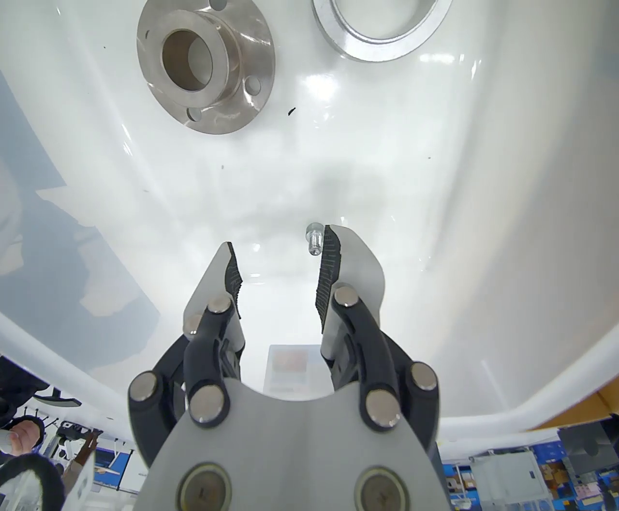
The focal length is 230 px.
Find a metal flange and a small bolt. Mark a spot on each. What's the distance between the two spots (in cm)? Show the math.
Metal flange: pixel (205, 64), depth ~ 9.1 cm
Small bolt: pixel (314, 237), depth ~ 14.4 cm
Offset across the image ~ 8.3 cm
Depth offset = 14.4 - 9.1 = 5.3 cm
Distance = sqrt(offset across the image**2 + depth offset**2) = sqrt(8.3**2 + 5.3**2) = 9.8 cm
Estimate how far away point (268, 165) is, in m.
0.124
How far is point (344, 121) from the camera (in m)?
0.107
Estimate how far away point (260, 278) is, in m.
0.184
